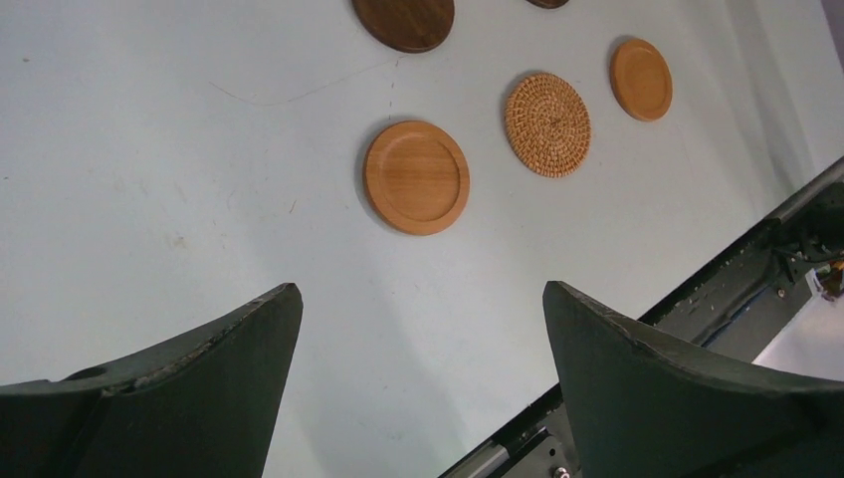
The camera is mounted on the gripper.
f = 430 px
* **the woven coaster at pixel (546, 115) left/right of gripper:** right
* **the woven coaster at pixel (546, 115) forward distance from tips along the gripper's pointing direction:** 26.1cm
* **hand lateral shift for the tan wooden coaster at pixel (414, 166):** 0.6cm to the left
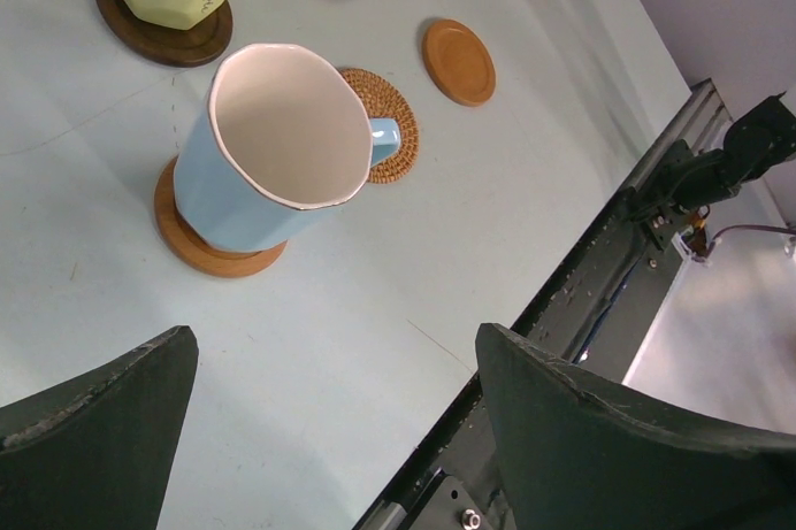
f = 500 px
* **the light blue cup at pixel (286, 144) left/right of gripper:** left
* **the dark brown coaster at pixel (182, 48) forward distance from tips along the gripper's pointing direction:** 24.6cm
* **hand lateral shift for the dark brown coaster at pixel (182, 48):** 10.3cm to the left
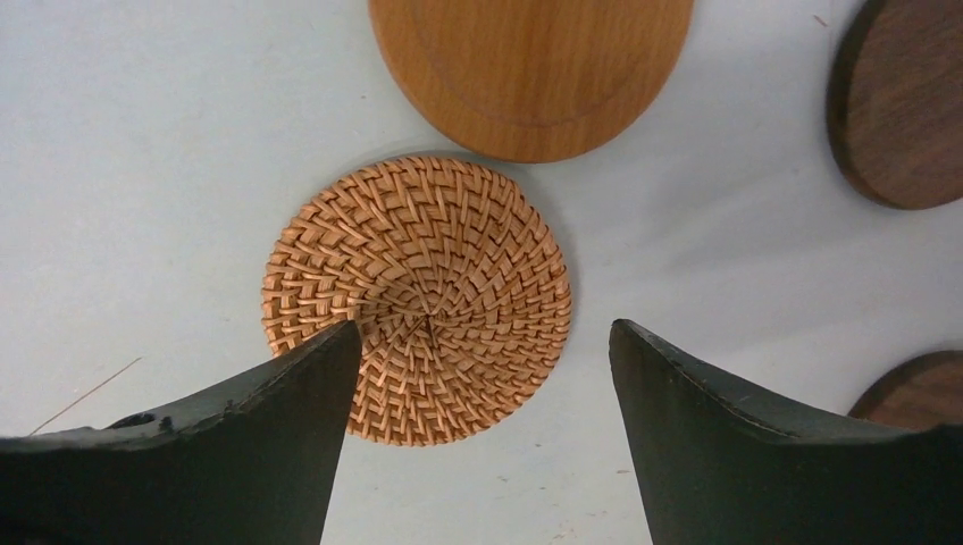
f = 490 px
* **the woven coaster at pixel (416, 252) left/right of gripper:** left
* **the smooth tan coaster at pixel (529, 76) forward distance from tips along the gripper's pointing direction:** 4.9cm
* **hand lateral shift for the smooth tan coaster at pixel (529, 76):** 1.3cm to the right
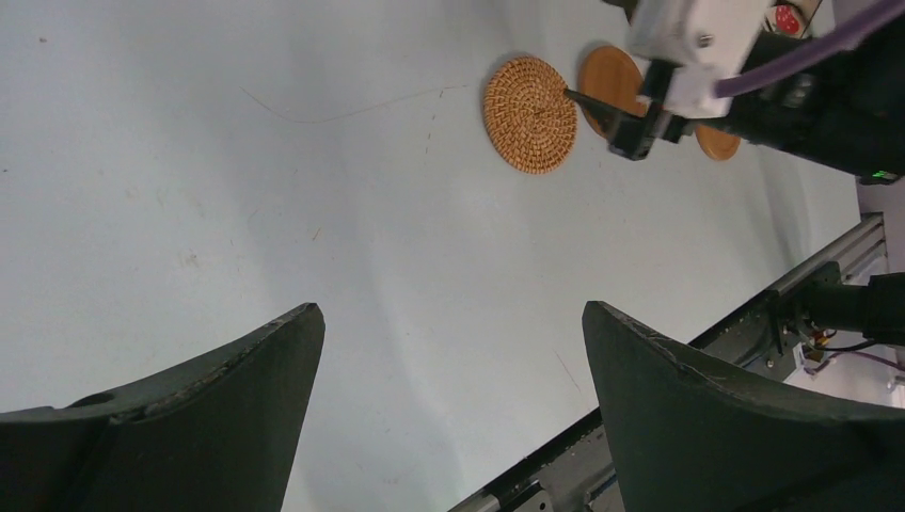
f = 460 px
* **the woven coaster at pixel (529, 111) left/right of gripper:** right
* **the woven coaster at pixel (529, 111) forward distance from tips along the gripper's pointing direction:** 26.1cm
